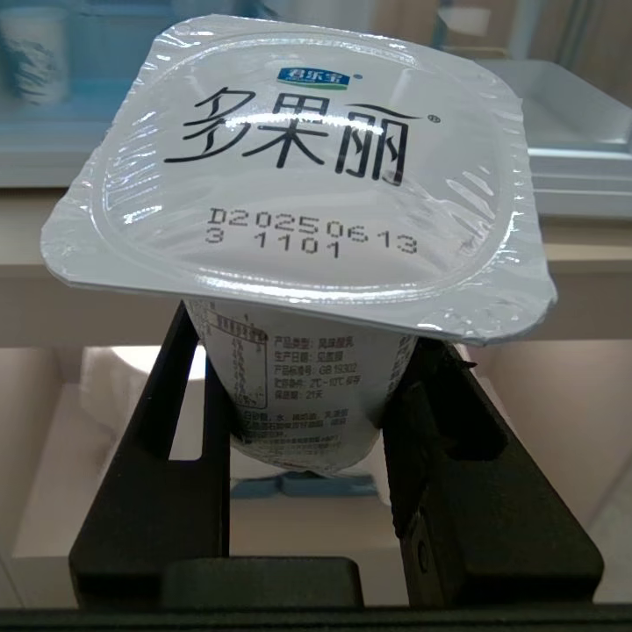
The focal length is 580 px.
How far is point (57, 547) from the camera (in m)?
0.824
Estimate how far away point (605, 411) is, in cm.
78.7
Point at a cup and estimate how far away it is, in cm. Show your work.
Location: (45, 60)
Opposite edges: (9, 56), (67, 54)
Apparent span = √((67 − 9)² + (56 − 54)²) = 58 px
Real span ≈ 6.1 cm
Distance from the camera = focal length × real span / apparent span = 580 × 6.1 / 58 = 61.0 cm
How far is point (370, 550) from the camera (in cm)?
84.1
